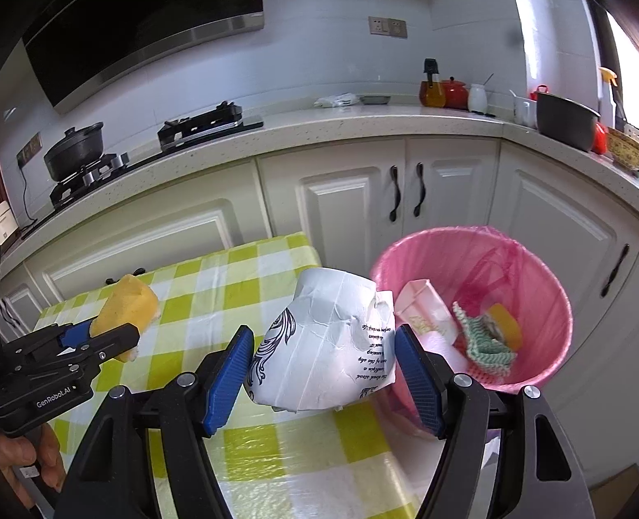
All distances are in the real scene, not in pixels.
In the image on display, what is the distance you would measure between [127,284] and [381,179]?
18.57 inches

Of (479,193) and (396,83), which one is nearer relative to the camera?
(479,193)

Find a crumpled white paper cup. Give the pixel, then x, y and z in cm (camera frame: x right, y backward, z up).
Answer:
(323, 345), at (0.1, -9.8, -3.4)

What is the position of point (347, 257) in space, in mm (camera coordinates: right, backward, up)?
(65, -587, 5)

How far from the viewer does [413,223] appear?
1.893 ft

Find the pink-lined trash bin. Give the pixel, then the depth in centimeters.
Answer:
(541, 283), 22.5 centimeters

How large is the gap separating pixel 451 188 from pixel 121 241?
76.5 cm

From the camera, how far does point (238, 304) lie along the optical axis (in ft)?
1.134

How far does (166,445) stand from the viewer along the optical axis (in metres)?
0.043

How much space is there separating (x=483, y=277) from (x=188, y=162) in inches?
19.49

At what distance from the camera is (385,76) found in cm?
83.1

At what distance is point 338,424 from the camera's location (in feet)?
0.660

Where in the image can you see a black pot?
(74,149)

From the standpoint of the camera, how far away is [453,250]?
0.322 metres

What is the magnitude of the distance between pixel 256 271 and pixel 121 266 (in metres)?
0.351

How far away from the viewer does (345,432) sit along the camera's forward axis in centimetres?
19.3

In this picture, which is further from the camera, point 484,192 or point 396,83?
point 396,83

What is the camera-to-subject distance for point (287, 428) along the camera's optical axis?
20.1 centimetres

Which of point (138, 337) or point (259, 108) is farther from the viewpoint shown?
point (259, 108)

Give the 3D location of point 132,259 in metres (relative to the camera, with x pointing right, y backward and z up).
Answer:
(-0.411, -0.447, 0.003)
